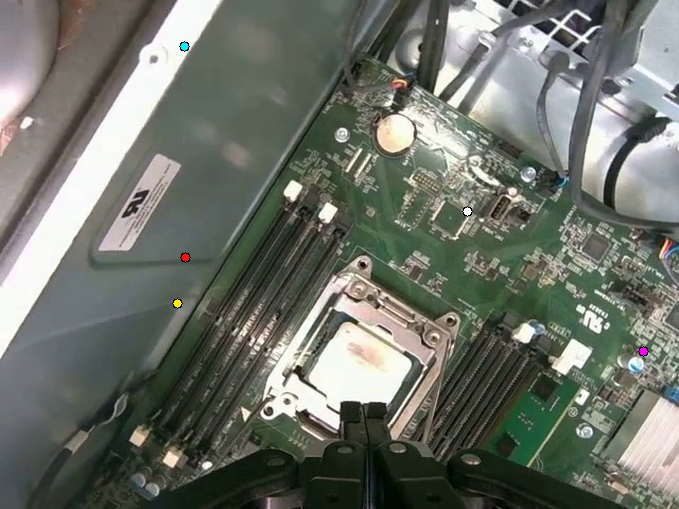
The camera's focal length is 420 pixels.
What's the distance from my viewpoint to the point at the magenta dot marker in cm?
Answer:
22.3cm.
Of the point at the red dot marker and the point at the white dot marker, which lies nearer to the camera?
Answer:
The point at the red dot marker.
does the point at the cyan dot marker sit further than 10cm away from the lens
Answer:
No.
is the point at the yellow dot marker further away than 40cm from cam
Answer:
No.
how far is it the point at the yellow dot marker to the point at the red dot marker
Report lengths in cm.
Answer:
4.3cm.
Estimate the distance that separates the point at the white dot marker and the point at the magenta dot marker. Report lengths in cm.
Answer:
12.1cm.
